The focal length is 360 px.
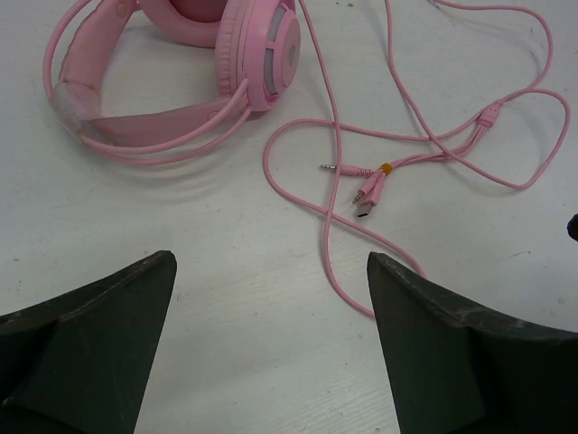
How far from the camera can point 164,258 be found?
0.145 meters

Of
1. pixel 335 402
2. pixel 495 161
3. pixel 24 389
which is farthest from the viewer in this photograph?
pixel 495 161

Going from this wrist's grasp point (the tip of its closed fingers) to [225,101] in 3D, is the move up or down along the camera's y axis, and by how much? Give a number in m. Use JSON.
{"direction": "up", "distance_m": 0.107}

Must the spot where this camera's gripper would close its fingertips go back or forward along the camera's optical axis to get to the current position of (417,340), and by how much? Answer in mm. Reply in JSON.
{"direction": "back", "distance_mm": 54}

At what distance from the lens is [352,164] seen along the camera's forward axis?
33.6 cm

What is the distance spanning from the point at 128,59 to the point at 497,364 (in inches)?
15.19

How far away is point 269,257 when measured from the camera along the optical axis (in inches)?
11.52

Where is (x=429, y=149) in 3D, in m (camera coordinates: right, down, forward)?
(0.147, -0.071, 0.353)

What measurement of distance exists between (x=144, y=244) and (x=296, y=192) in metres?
0.135

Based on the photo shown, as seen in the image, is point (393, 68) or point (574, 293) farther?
point (393, 68)

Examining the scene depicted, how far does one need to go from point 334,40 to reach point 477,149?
192 mm

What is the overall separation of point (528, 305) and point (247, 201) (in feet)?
0.862

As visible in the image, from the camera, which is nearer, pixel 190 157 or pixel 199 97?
pixel 190 157

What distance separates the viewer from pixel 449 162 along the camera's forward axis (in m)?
0.351

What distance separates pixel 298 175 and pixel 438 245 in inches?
5.53

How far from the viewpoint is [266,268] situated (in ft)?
0.948

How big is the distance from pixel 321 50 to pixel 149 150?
22.6cm

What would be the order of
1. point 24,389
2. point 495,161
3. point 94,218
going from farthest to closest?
point 495,161 > point 94,218 > point 24,389

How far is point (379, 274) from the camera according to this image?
0.131 m

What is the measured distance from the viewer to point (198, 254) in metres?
0.286

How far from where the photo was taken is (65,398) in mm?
78

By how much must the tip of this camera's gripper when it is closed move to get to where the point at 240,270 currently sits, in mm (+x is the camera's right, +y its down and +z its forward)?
(-28, 24, 136)

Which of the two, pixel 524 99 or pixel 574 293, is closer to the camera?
pixel 574 293

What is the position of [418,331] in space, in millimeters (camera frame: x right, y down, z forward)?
(37, 30, 95)

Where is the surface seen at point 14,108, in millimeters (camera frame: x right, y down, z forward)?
(-236, -98, 309)

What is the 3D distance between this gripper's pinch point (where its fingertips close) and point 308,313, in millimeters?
145

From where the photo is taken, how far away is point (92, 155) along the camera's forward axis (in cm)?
30.4
